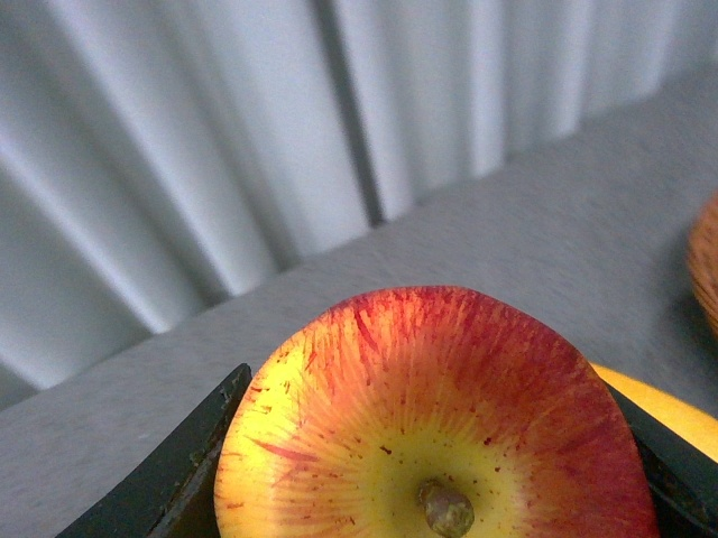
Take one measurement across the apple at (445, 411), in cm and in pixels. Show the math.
True span: about 5.8 cm
Edges: (237, 411), (620, 411)
Apparent span = 620 - 237 = 383 px
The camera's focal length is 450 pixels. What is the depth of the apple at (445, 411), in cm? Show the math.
Depth = focal length * true span / apparent span = 450 * 5.8 / 383 = 6.8 cm
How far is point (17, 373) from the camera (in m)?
0.399
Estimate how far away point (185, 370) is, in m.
0.371
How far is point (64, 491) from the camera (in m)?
0.316
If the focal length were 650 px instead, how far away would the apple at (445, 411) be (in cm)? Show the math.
Depth = focal length * true span / apparent span = 650 * 5.8 / 383 = 9.8 cm
